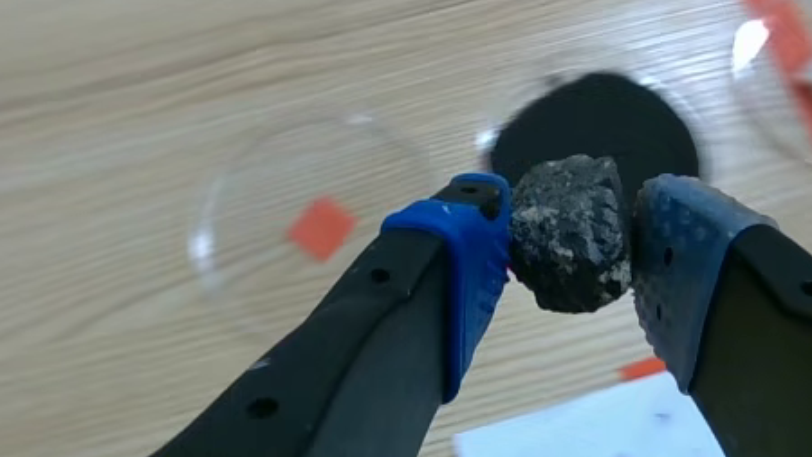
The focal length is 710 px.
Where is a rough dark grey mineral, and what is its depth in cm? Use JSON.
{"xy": [569, 210], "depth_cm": 13.2}
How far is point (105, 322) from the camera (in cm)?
25.0
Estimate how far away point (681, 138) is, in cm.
27.5
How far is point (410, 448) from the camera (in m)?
0.108
